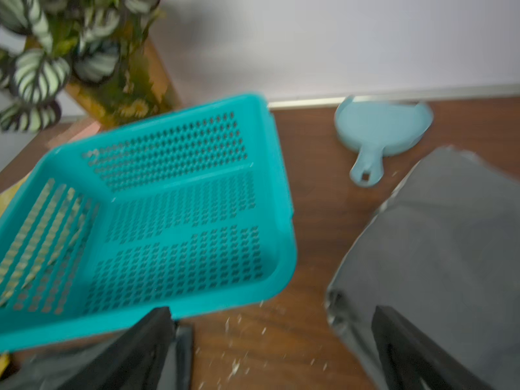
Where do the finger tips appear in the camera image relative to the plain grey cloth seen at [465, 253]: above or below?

below

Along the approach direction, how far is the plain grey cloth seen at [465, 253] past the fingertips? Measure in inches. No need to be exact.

5

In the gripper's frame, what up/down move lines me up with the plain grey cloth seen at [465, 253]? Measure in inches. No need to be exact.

down 3

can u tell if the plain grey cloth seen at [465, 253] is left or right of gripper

right

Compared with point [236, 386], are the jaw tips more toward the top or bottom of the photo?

top

